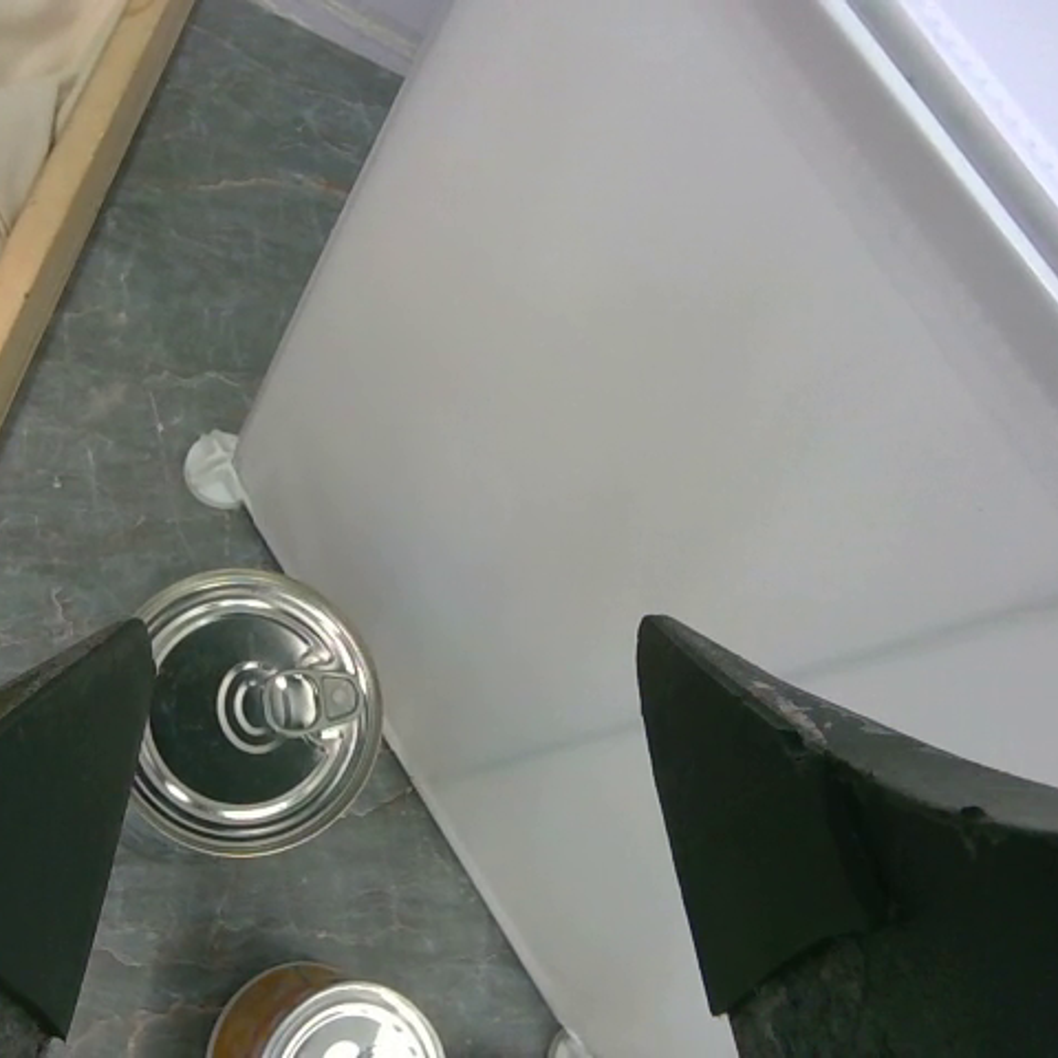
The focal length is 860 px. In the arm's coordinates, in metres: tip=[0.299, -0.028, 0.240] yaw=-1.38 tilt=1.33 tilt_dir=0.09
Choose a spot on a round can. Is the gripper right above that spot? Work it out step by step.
Round can: at (298, 1012)
Where the gripper would land: (234, 756)
Gap right in the picture ≈ 0.033 m
Gap up in the picture ≈ -0.070 m
Picture right, in the arm's axes = (cos(yaw), sin(yaw)) = (cos(-1.38), sin(-1.38)) = (0.190, -0.982)
Picture up, in the arm's axes = (-sin(yaw), cos(yaw)) = (0.982, 0.190)
Move = gap right · picture right + gap up · picture up = 0.033 · (0.190, -0.982) + (-0.070) · (0.982, 0.190) = (-0.062, -0.046) m
Goal = tip + move = (0.299, -0.028) + (-0.062, -0.046) = (0.237, -0.074) m
Length of the move = √((-0.062)² + (-0.046)²) = 0.077 m
Lined up (within 0.02 m)? 0.077 ≥ 0.02, so no
